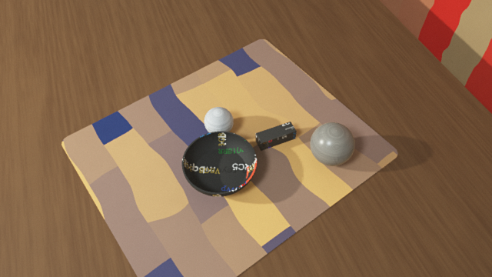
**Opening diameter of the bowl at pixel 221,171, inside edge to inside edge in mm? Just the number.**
90

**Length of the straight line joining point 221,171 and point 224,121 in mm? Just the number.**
68

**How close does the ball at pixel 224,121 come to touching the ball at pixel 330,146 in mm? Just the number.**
108

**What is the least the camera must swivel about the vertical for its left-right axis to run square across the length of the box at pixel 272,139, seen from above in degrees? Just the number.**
69

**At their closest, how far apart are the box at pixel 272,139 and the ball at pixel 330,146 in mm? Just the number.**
25

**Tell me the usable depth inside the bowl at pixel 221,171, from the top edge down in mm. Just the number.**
22

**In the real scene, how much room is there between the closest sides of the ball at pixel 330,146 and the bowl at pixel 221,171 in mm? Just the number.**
72

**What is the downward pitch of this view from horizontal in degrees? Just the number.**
54

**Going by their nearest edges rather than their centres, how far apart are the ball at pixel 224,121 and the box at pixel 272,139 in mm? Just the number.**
34

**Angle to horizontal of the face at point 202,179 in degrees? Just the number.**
0

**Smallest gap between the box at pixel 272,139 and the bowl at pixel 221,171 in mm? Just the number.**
18

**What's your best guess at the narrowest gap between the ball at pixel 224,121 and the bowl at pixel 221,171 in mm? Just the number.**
5

